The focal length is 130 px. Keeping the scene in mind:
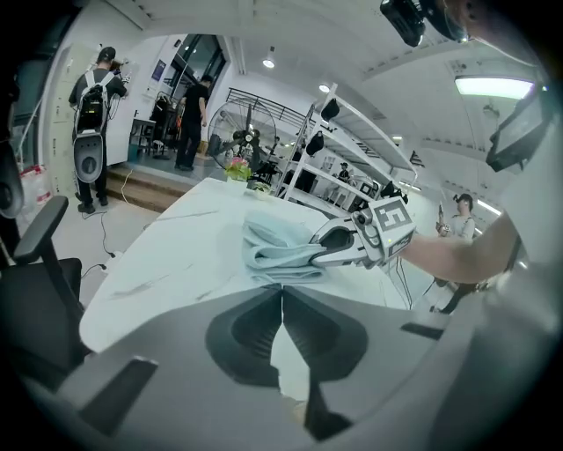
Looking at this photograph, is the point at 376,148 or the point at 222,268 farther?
the point at 376,148

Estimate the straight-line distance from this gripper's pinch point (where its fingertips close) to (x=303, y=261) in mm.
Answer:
131

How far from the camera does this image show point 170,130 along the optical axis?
8.407 ft

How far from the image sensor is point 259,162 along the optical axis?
57.08 inches

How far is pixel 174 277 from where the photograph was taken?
0.151 metres

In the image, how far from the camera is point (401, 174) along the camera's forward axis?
200.3cm

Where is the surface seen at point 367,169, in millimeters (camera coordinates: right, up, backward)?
(1354, 833, -1786)

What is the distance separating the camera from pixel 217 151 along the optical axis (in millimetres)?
1118

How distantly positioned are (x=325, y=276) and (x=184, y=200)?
1.409ft

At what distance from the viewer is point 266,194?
0.569 metres

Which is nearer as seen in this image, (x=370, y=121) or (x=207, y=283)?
(x=207, y=283)

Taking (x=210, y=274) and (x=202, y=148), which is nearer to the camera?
(x=210, y=274)

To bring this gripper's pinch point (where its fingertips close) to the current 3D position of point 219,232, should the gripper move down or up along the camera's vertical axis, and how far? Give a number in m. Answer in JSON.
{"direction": "up", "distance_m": 0.032}

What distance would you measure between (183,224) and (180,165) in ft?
8.543

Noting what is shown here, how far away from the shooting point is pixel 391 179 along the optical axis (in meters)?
1.566

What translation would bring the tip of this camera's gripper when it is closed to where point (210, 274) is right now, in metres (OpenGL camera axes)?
(-0.116, -0.027, -0.074)

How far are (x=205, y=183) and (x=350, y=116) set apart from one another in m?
1.812

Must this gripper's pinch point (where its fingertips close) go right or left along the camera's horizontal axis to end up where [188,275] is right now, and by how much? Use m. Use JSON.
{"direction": "left", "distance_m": 0.143}

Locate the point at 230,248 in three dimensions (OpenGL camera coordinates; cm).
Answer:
(-10.1, -5.2, -25.2)

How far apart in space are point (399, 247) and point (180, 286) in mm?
346

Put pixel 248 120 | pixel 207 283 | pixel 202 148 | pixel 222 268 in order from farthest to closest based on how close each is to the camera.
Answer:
pixel 202 148
pixel 248 120
pixel 222 268
pixel 207 283

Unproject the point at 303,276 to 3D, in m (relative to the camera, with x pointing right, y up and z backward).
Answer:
(0.045, -0.105, -0.248)

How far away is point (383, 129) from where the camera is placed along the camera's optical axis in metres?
4.283

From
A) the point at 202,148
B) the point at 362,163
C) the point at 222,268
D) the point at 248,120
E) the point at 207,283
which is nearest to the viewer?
the point at 207,283

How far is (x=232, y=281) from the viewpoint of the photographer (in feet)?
0.626

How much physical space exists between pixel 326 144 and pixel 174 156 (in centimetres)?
349.3

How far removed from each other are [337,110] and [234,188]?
1382 mm
